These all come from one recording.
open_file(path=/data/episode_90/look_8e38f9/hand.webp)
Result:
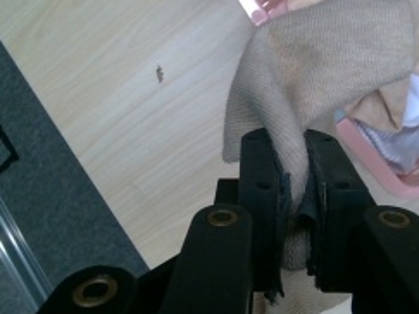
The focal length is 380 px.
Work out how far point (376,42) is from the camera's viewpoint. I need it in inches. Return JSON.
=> {"result_in": 4.2}
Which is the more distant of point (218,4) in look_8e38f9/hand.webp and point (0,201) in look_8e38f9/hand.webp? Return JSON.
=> {"result": "point (0,201) in look_8e38f9/hand.webp"}
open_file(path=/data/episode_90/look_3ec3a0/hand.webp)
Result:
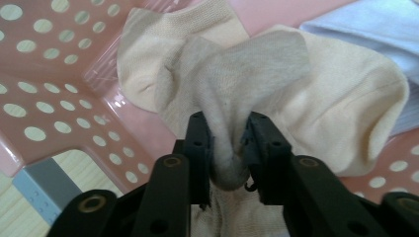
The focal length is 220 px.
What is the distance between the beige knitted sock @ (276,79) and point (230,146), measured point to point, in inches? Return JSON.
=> {"result_in": 1.5}
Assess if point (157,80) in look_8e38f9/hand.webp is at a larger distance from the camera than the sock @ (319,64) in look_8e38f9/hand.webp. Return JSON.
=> {"result": true}
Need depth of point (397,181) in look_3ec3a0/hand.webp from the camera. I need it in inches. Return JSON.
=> {"result_in": 4.7}
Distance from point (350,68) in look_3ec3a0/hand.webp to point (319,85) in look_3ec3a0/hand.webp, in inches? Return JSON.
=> {"result_in": 0.7}
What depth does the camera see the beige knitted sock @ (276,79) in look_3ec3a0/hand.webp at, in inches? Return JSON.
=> {"result_in": 4.0}
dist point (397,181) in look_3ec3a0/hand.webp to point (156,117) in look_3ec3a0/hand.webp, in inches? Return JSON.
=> {"result_in": 6.1}
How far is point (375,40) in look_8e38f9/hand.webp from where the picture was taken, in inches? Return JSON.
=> {"result_in": 4.2}
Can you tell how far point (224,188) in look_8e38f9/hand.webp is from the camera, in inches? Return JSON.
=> {"result_in": 3.7}
